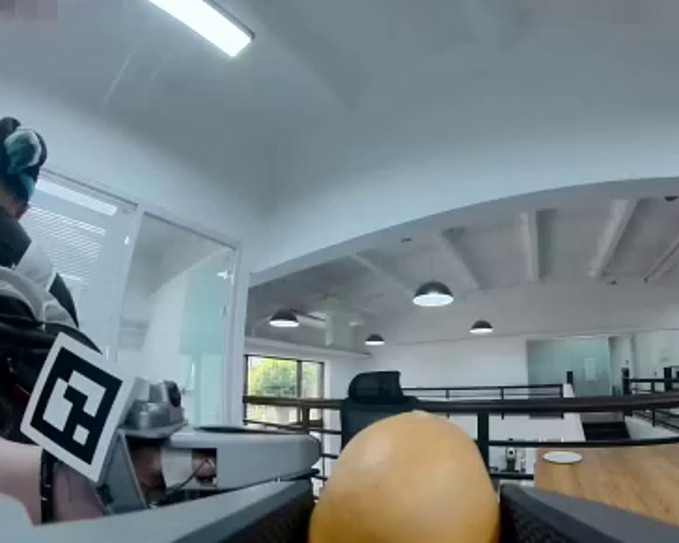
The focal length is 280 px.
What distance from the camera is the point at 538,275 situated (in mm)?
5406

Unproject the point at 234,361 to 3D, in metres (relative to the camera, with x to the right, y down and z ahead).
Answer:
(-0.950, 0.742, 2.388)

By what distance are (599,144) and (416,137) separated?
1281 millimetres

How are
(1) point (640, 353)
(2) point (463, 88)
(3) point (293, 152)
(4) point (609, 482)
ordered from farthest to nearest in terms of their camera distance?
(1) point (640, 353), (3) point (293, 152), (2) point (463, 88), (4) point (609, 482)

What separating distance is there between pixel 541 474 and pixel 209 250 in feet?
9.493

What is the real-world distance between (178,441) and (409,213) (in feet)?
6.167

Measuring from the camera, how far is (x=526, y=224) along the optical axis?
4012 mm

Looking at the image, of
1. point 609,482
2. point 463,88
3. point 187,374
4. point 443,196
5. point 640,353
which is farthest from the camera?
point 640,353

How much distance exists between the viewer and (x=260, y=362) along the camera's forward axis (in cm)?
640.5

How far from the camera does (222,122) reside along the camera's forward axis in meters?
2.874

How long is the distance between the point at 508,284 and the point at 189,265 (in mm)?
6549

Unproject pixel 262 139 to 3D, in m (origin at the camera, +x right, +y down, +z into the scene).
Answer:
(-0.867, -1.459, 3.145)

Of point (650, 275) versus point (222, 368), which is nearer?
point (222, 368)

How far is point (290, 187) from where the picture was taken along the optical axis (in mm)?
3000

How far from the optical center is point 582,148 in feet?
4.188

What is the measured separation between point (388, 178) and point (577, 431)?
462.2 cm

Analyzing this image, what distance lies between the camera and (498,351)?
5.708 metres

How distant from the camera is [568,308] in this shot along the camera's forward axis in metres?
5.125

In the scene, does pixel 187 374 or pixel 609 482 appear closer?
pixel 609 482

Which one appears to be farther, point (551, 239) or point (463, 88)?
point (551, 239)

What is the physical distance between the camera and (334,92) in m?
2.561

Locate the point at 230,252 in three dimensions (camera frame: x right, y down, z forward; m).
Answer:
(-1.039, -0.200, 2.756)

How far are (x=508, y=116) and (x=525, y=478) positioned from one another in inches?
89.47
